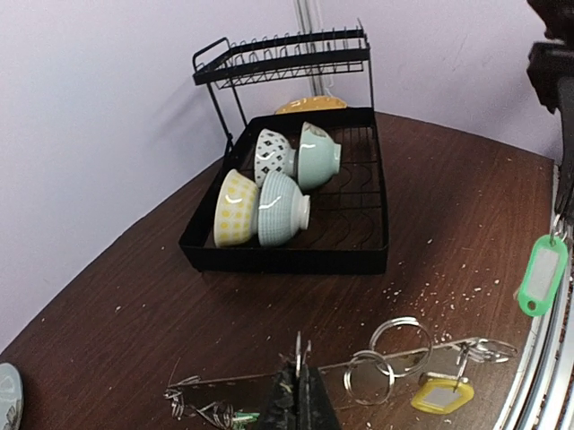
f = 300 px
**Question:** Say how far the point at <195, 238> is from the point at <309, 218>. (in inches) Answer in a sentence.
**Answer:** The 3D distance between the point at <195, 238> and the point at <309, 218> comes to 7.2 in.

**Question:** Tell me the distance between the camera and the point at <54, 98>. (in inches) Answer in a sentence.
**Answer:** The distance between the lens and the point at <54, 98> is 14.9 in.

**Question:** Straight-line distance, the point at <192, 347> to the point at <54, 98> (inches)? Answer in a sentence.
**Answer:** Going straight from the point at <192, 347> to the point at <54, 98> covers 18.8 in.

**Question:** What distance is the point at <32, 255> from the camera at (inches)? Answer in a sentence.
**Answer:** The camera is separated from the point at <32, 255> by 16.8 in.

